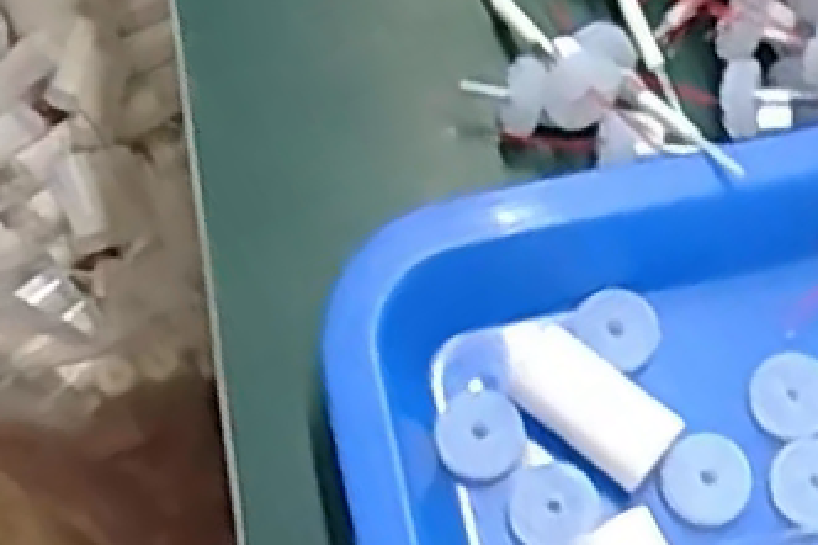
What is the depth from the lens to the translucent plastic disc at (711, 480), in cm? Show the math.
Opposite edges: (705, 431), (706, 528)
Physical size across the line of sight ≈ 2.3 cm
Size in pixels = √((706 − 705)² + (528 − 431)²) = 97 px
Focal length ≈ 1500 px
Depth = focal length × physical size / size in pixels = 1500 × 2.3 / 97 = 35.6 cm
